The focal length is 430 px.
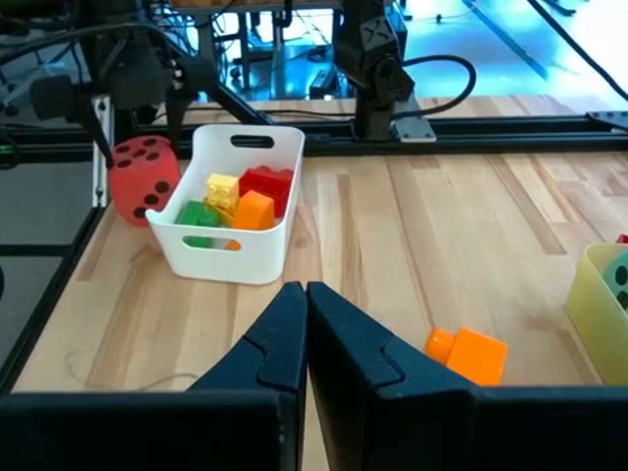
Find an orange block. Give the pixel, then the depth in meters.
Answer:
(466,353), 0.350 meters

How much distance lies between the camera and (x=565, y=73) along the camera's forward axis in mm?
2937

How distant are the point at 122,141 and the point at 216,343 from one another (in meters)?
0.35

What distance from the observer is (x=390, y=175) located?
0.59 meters

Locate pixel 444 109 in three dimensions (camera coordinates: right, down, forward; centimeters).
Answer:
(20.4, -20.0, 69.6)

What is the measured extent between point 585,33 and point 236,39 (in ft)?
9.02

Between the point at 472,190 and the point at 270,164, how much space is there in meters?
0.26

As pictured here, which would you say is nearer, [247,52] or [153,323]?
[153,323]

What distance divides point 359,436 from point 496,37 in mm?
4018

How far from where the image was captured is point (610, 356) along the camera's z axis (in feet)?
1.20

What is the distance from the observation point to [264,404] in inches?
1.37

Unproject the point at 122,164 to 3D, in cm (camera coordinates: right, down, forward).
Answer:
(-21.8, -8.1, 46.3)

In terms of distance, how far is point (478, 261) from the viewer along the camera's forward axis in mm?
472

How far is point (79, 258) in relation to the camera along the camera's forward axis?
45.9cm

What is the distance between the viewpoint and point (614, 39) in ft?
11.06

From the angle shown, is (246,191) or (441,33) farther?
(441,33)

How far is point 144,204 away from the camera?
473mm

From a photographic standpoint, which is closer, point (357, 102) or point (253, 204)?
point (253, 204)
